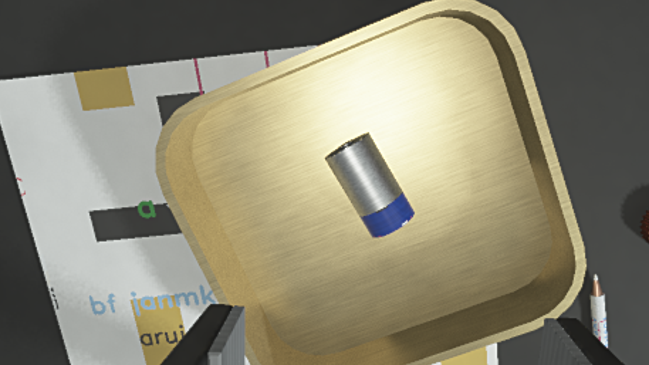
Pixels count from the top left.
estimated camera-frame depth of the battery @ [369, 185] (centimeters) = 32
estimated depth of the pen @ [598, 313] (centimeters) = 36
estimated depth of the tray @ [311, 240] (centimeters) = 37
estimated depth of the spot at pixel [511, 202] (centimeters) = 35
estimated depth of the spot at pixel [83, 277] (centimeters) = 40
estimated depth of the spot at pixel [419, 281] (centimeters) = 37
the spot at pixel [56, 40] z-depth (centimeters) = 36
